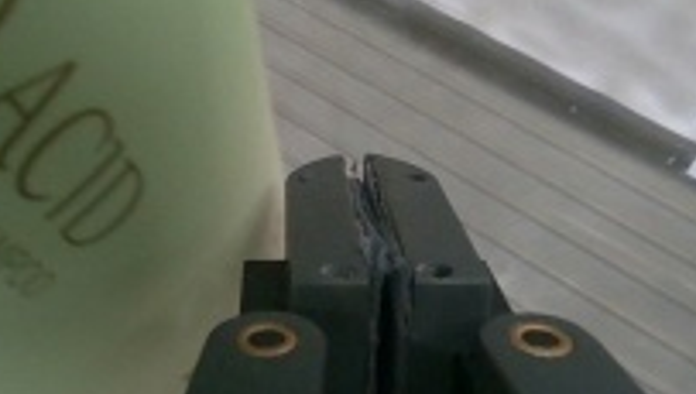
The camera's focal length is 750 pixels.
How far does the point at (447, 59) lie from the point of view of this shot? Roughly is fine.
8 inches

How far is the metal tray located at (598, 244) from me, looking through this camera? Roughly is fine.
7 inches

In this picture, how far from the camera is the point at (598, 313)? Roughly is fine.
7 inches

